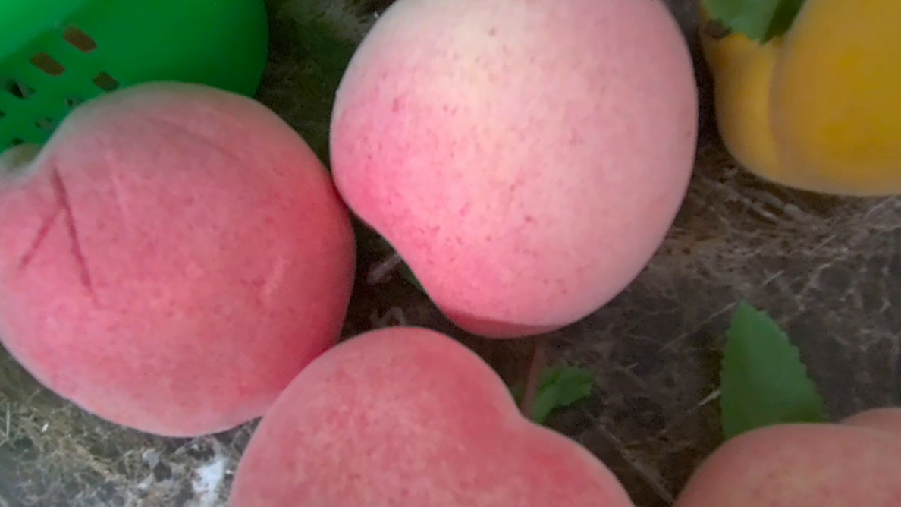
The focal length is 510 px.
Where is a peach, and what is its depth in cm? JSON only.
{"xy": [158, 242], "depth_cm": 8.6}
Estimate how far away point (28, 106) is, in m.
0.10
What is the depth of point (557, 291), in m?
0.10
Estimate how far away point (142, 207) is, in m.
0.09
